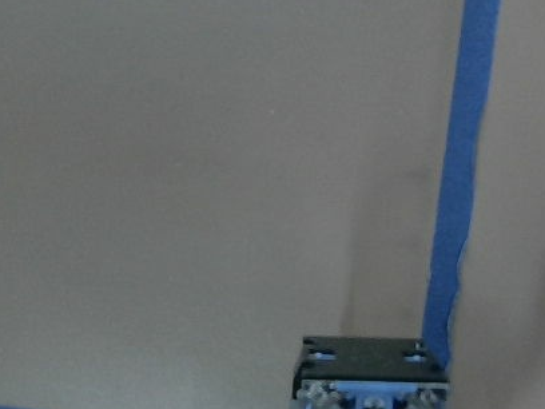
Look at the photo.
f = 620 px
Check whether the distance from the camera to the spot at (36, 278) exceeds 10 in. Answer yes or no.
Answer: No.
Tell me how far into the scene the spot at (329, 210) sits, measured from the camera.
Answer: Approximately 7.0 in.
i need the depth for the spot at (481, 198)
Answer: Approximately 6.7 in.
